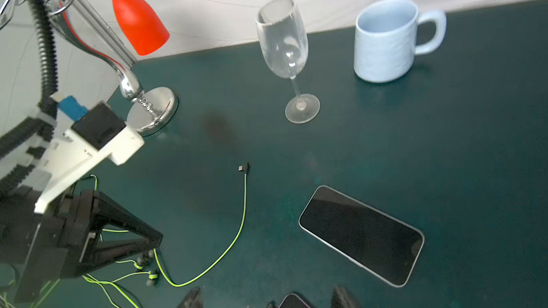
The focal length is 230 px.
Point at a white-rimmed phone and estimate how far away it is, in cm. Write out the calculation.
Position in the image: (379, 241)
Endpoints: (348, 258), (374, 208)
Apparent span = √((374 − 348)² + (258 − 208)²) = 56 px
True span ≈ 7.2 cm
Distance from the camera = focal length × true span ÷ apparent span = 230 × 7.2 ÷ 56 = 29.6 cm
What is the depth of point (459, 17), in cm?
42.1
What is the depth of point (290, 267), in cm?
31.4
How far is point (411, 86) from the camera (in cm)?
38.7
